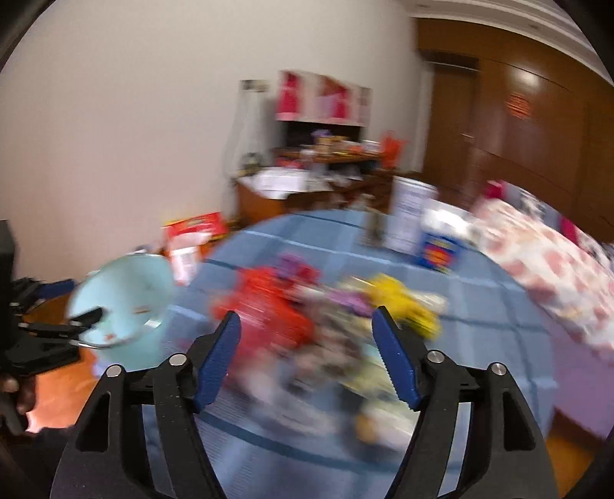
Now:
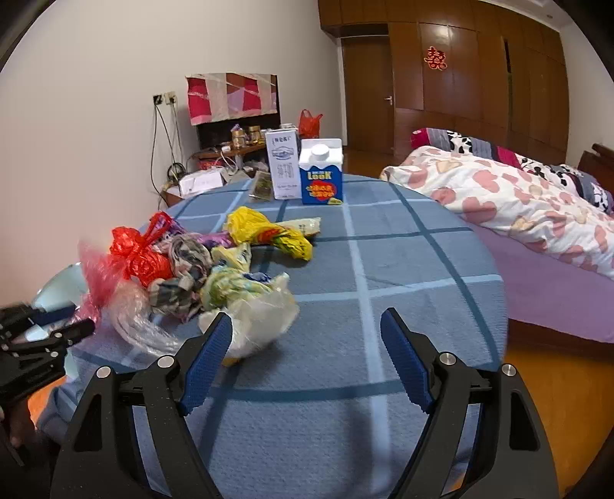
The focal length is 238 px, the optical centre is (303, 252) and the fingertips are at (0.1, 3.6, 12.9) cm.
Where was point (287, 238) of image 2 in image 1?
[421, 318]
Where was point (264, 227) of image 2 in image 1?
[407, 304]
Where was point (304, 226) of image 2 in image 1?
[431, 303]
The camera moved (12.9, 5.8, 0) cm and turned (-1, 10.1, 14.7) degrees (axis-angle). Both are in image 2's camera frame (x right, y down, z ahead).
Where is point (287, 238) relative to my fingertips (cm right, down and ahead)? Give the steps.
In image 1: (421, 318)
Lens distortion: too large to triangulate
Depth by eye ≈ 27.6 cm
Right of the camera = (x - centre x) * depth / focal length = (287 - 303) * 27.6 / 238 = -1.9 cm
Down from the camera = (y - centre y) * depth / focal length = (238 - 252) * 27.6 / 238 = -1.6 cm
Offset = (right, down, depth) - fingertips = (-1.9, -1.6, 27.6) - (0.1, 3.6, 12.9) = (-2.0, -5.2, 14.7) cm
Is that point where the fingertips would close? no
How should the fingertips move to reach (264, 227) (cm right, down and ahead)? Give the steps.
In image 1: (407, 304)
Lens distortion: too large to triangulate
Depth by eye ≈ 26.2 cm
Right of the camera = (x - centre x) * depth / focal length = (264 - 303) * 26.2 / 238 = -4.3 cm
Down from the camera = (y - centre y) * depth / focal length = (227 - 252) * 26.2 / 238 = -2.8 cm
Offset = (right, down, depth) - fingertips = (-4.3, -2.8, 26.2) - (0.1, 3.6, 12.9) = (-4.4, -6.4, 13.3) cm
Is that point where the fingertips would close? no
